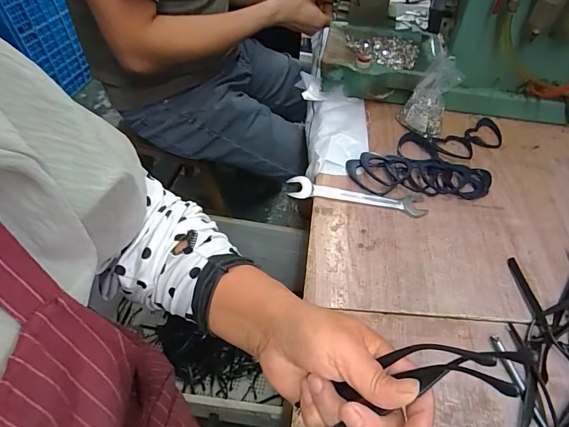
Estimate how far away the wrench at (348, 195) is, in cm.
47.8
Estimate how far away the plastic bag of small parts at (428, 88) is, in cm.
55.8
